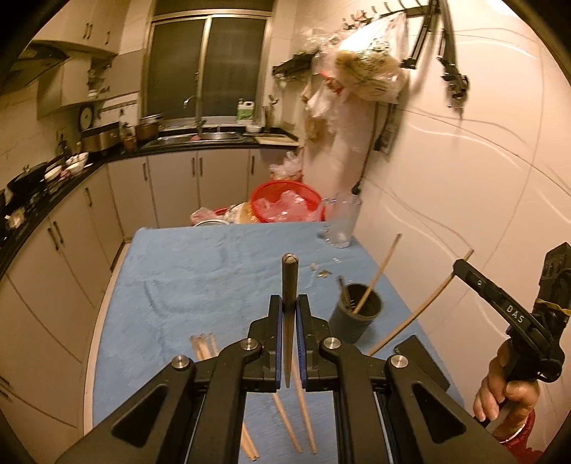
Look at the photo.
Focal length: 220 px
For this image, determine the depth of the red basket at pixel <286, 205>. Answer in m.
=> The depth is 0.875 m.
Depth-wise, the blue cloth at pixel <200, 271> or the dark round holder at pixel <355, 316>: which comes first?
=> The dark round holder, it seems.
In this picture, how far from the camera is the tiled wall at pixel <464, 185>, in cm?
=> The depth is 38.3 cm.
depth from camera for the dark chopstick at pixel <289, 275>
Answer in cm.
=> That's 10.3 cm.
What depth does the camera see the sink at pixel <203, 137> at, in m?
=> It's 1.370 m away.
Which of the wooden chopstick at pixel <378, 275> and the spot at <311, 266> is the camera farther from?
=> My answer is the spot at <311, 266>.
